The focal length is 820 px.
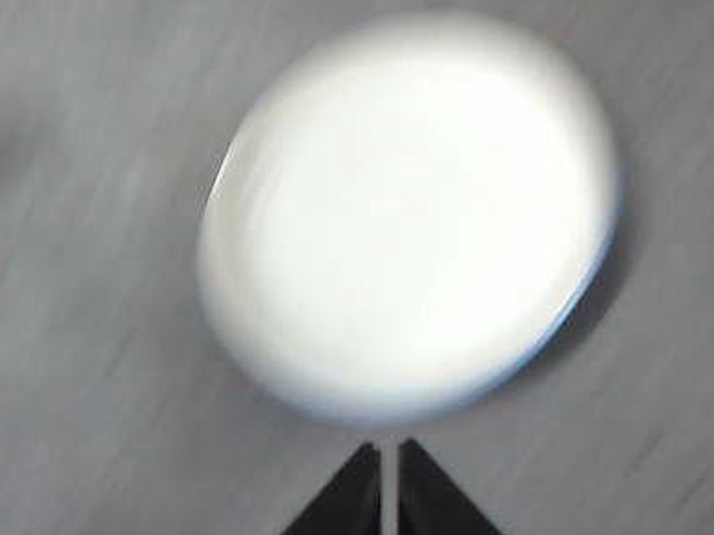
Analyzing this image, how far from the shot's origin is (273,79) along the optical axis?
53.6 centimetres

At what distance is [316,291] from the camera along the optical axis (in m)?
0.436

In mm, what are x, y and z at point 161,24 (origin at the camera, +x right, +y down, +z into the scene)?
(-137, -171, 588)

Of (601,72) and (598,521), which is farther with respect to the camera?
(601,72)

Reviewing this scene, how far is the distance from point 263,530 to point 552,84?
293mm

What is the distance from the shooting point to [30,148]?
558mm

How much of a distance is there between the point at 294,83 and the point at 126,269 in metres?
0.155

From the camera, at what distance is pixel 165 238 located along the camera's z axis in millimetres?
491

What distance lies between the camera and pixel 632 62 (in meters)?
0.471

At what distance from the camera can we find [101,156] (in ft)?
1.766

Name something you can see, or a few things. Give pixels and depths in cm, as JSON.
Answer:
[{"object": "white plate", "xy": [408, 210], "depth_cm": 45.0}]

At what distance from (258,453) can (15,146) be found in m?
0.294

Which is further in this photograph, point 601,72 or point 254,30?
point 254,30

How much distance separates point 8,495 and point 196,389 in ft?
0.353

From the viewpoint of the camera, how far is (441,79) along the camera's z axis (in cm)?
48.8

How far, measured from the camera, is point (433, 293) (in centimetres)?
41.8

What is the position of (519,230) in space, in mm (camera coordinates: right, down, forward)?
(84, -19, 421)

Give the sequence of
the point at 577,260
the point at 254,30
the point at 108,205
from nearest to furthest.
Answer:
the point at 577,260, the point at 108,205, the point at 254,30
